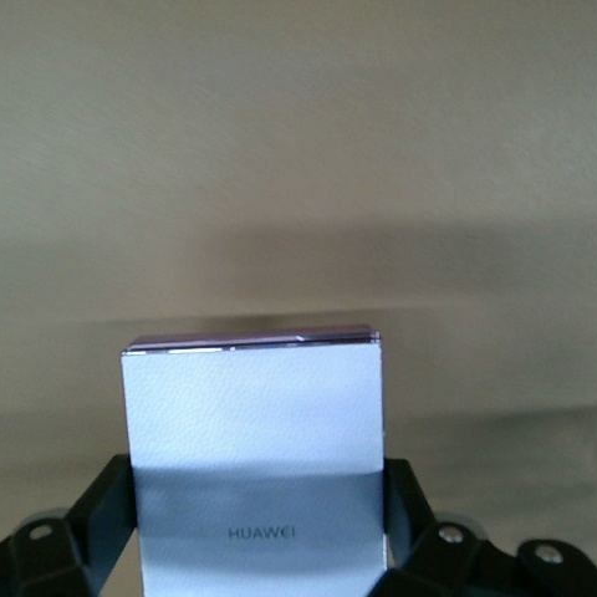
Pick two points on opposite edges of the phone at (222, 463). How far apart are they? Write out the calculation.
True size ≈ 7.0 cm
Endpoints: (133, 466), (382, 460)
Size in the image = √((382 - 133)² + (466 - 460)²) = 249 px
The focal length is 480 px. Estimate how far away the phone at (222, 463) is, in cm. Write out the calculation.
Distance = focal length × true size / size in the image = 480 × 7.0 / 249 = 13.5 cm
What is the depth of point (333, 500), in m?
0.135
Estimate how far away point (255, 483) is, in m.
0.135
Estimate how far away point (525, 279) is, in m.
0.206
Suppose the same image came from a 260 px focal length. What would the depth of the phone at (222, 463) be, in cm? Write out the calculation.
Distance = focal length × true size / size in the image = 260 × 7.0 / 249 = 7.3 cm
